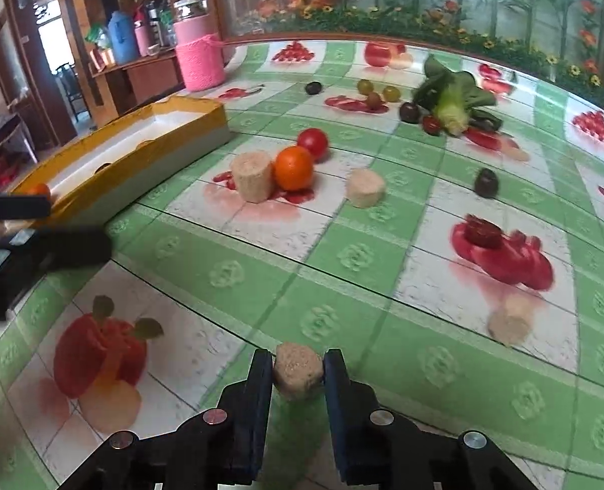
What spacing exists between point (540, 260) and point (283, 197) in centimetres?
20.4

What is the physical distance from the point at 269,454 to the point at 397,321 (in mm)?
94

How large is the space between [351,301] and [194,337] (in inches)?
3.53

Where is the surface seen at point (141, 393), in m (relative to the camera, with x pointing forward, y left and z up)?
(0.132, 0.084, -0.076)

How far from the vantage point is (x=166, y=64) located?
49.27 inches

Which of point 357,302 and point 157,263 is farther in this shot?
point 157,263

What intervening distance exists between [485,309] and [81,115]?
5031mm

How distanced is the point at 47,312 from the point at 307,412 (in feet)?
0.66

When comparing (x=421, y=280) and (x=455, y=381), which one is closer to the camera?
(x=455, y=381)

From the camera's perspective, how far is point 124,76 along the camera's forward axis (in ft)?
5.48

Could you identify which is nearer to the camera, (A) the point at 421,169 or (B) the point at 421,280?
(B) the point at 421,280

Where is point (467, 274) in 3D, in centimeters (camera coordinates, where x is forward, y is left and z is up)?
(17.5, -10.5, -1.7)

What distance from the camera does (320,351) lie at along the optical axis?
0.483 feet

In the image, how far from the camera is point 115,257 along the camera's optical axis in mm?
206

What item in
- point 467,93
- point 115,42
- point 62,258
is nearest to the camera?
point 62,258

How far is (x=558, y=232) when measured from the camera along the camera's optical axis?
0.20 m

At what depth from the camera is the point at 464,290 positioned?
6.59 inches

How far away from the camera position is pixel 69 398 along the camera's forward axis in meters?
0.13

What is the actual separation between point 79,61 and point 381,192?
2517 millimetres

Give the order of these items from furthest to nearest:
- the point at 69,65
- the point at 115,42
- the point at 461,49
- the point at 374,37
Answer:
the point at 69,65
the point at 115,42
the point at 374,37
the point at 461,49

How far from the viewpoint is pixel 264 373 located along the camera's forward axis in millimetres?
98

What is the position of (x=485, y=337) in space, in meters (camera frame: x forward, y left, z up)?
(0.145, -0.103, -0.048)

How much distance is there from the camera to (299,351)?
0.12 m
